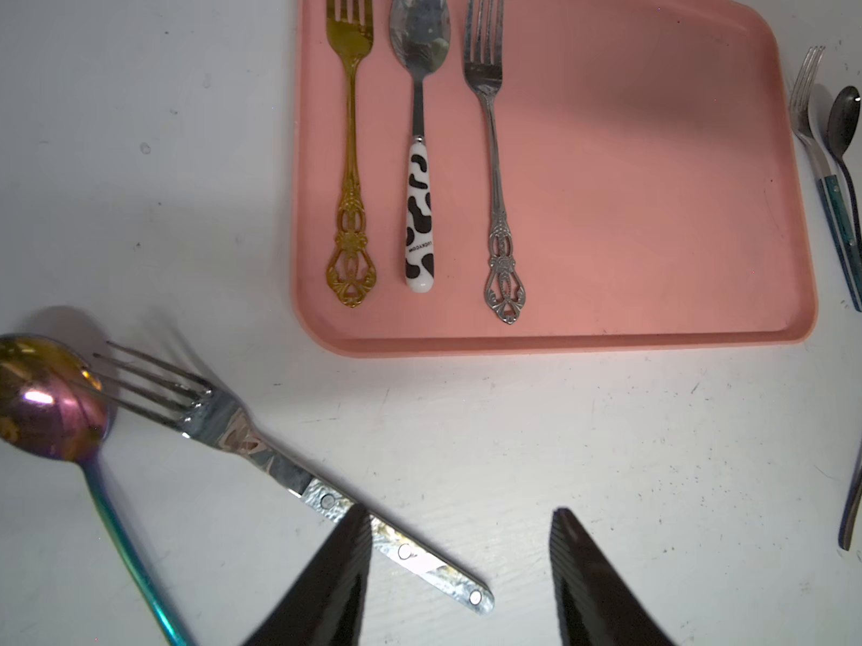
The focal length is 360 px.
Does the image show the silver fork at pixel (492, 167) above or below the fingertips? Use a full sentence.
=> In the image, the silver fork at pixel (492, 167) is above the fingertips.
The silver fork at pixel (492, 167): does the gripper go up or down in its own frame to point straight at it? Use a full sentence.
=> In the end effector's frame, the vertical direction toward the silver fork at pixel (492, 167) is up.
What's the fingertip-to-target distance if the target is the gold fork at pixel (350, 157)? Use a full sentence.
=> The gap between the jaw tips and the gold fork at pixel (350, 157) is about 185 mm.
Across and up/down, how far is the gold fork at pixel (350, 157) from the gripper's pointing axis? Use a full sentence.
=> In the tool frame, pointing the fingers straight at the gold fork at pixel (350, 157) calls for a shift of 64 mm left and 70 mm up.
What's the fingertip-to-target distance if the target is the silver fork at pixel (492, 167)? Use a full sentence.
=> The gap between the jaw tips and the silver fork at pixel (492, 167) is about 194 mm.
